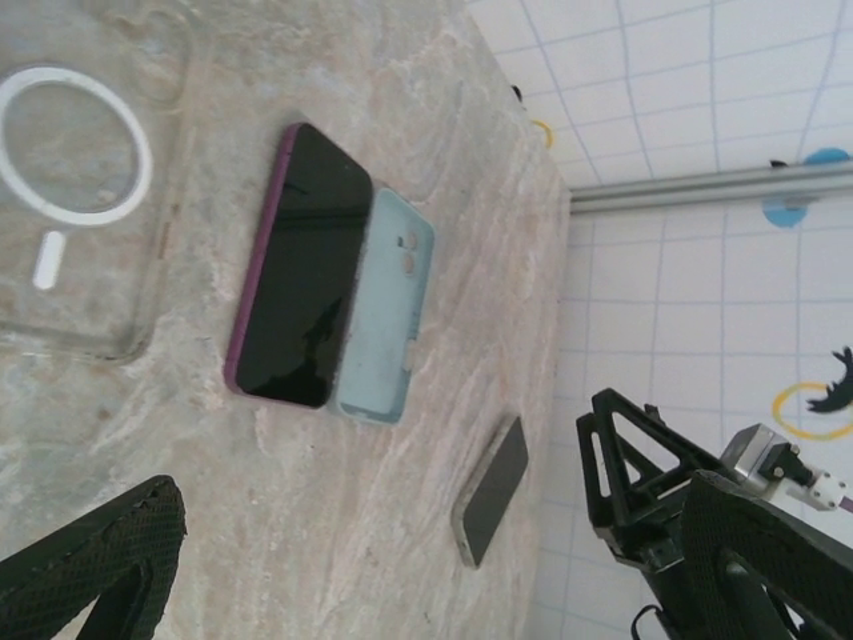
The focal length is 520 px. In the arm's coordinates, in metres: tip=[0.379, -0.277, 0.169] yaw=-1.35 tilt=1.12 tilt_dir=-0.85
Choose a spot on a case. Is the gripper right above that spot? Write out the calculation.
Case: at (388, 307)
Going straight down, the gripper lands at: (16, 418)
Gap right in the image ≈ 0.217 m
Gap up in the image ≈ 0.036 m
Image right, in the arm's axes = (cos(yaw), sin(yaw)) = (cos(-1.35), sin(-1.35)) = (0.219, -0.976)
Image up, in the arm's axes = (-sin(yaw), cos(yaw)) = (0.976, 0.219)
Move = gap right × image right + gap up × image up = 0.217 × (0.219, -0.976) + 0.036 × (0.976, 0.219) = (0.083, -0.204) m
Goal = tip + move = (0.379, -0.277) + (0.083, -0.204) = (0.462, -0.481) m
Length of the move = √(0.083² + (-0.204)²) = 0.220 m
Lined up (within 0.02 m)? 0.220 ≥ 0.02, so no
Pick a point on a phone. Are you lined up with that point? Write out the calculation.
Phone: at (300, 267)
Going straight down, the gripper lands at: (16, 418)
Gap right in the image ≈ 0.127 m
Gap up in the image ≈ 0.058 m
Image right, in the arm's axes = (cos(yaw), sin(yaw)) = (cos(-1.35), sin(-1.35)) = (0.219, -0.976)
Image up, in the arm's axes = (-sin(yaw), cos(yaw)) = (0.976, 0.219)
Move = gap right × image right + gap up × image up = 0.127 × (0.219, -0.976) + 0.058 × (0.976, 0.219) = (0.084, -0.111) m
Goal = tip + move = (0.379, -0.277) + (0.084, -0.111) = (0.463, -0.388) m
Length of the move = √(0.084² + (-0.111)²) = 0.139 m
Lined up (within 0.02 m)? 0.139 ≥ 0.02, so no
